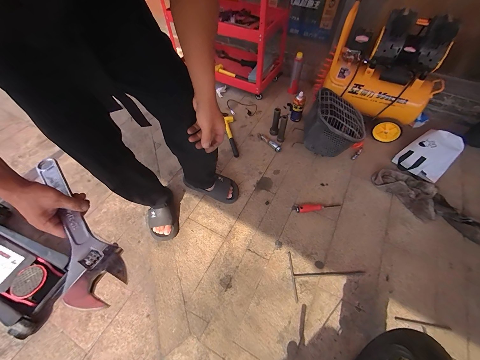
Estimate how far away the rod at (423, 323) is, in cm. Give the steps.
Opposite edges: (394, 317), (451, 328)
True size parallel to the image plane: about 20.5 cm
Size in pixels = sqrt((451 - 394)^2 + (328 - 317)^2) = 58 px
Focal length: about 220 px
Depth = focal length * true size / size in pixels = 220 * 20.5 / 58 = 77.8 cm
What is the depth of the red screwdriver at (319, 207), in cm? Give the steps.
Opposite edges: (292, 209), (340, 205)
True size parallel to the image plane: about 22.4 cm
Size in pixels = sqrt((340 - 292)^2 + (209 - 205)^2) = 48 px
Depth = focal length * true size / size in pixels = 220 * 22.4 / 48 = 102.7 cm
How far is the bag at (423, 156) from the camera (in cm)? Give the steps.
Opposite edges: (448, 131), (412, 174)
True size parallel to the image plane: about 28.9 cm
Size in pixels = sqrt((448 - 412)^2 + (174 - 131)^2) = 56 px
Depth = focal length * true size / size in pixels = 220 * 28.9 / 56 = 113.5 cm
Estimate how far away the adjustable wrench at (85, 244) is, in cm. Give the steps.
Opposite edges: (52, 158), (83, 310)
True size parallel to the image plane: about 29.0 cm
Size in pixels = sqrt((83 - 52)^2 + (310 - 158)^2) = 155 px
Depth = focal length * true size / size in pixels = 220 * 29.0 / 155 = 41.2 cm
